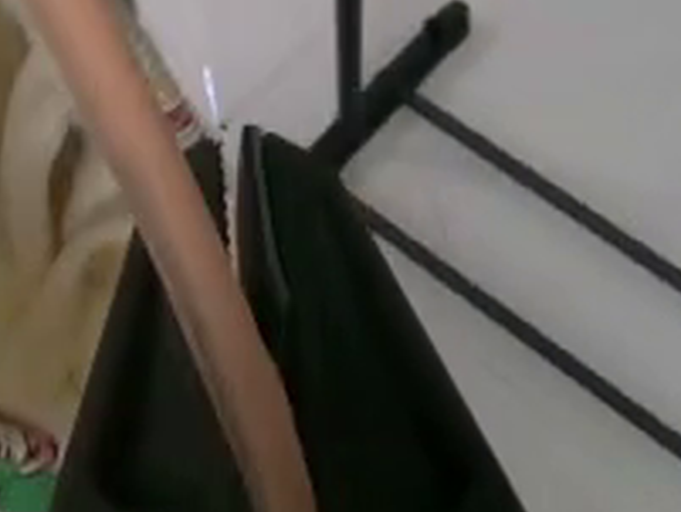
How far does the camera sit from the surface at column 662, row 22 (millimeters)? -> 1313 mm.
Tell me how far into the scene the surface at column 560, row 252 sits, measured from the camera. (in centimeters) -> 120.3 cm.
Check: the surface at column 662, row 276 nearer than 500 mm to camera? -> No.
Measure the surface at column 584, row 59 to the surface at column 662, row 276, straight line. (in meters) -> 0.270 m.
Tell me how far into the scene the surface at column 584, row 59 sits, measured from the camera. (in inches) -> 51.1 in.
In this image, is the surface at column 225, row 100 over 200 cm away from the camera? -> No.
